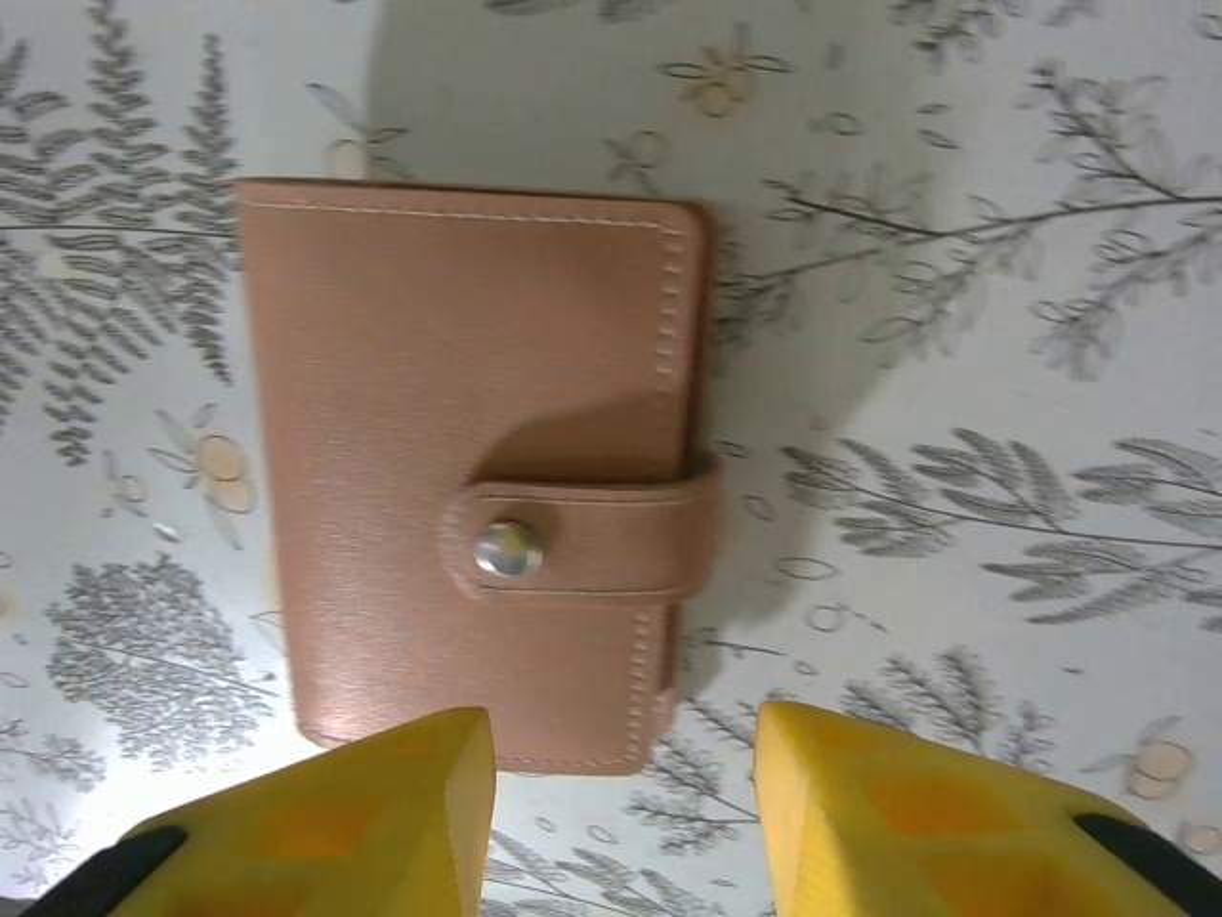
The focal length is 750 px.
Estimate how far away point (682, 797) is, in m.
0.162
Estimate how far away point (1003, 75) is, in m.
0.109
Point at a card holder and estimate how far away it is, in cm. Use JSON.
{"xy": [468, 383], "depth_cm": 11.3}
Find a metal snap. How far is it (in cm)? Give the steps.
Location: (506, 553)
Opposite edges: (474, 550), (543, 550)
Apparent span = 543 - 474 = 69 px
Physical span ≈ 1.1 cm
Distance = focal length · physical span / apparent span = 750 · 1.1 / 69 = 12.0 cm
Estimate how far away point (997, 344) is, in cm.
12.1
